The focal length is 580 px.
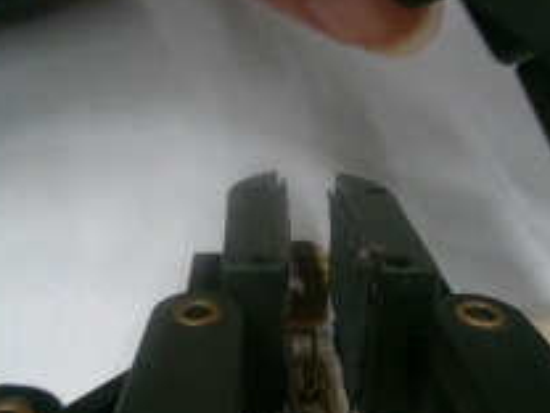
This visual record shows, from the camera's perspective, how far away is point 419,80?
0.143m

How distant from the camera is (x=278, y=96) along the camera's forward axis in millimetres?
140

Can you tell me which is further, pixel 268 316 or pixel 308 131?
pixel 308 131

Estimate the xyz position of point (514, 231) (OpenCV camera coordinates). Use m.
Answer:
(0.051, 0.005, 0.125)

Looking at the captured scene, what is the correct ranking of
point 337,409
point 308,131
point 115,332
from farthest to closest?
point 308,131
point 115,332
point 337,409

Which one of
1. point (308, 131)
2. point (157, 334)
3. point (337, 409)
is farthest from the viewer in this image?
point (308, 131)

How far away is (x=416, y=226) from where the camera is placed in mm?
125

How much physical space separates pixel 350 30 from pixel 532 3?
20mm

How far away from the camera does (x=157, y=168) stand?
0.426 feet

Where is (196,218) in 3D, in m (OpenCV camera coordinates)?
(-0.017, 0.003, 0.125)

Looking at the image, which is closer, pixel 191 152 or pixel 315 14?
pixel 315 14

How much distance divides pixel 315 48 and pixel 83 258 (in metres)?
0.077

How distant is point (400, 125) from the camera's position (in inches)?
5.37

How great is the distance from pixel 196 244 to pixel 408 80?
0.066 metres

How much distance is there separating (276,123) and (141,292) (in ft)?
0.165

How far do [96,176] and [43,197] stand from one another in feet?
0.041

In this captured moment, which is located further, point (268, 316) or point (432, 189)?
point (432, 189)

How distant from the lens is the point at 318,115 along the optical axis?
0.451 feet

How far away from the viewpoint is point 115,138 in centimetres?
13.3

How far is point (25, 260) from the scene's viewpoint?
0.391 ft

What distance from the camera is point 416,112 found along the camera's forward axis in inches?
5.44

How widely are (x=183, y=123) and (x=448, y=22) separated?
7.4 centimetres

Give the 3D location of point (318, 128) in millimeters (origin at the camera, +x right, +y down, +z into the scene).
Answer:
(10, -18, 136)
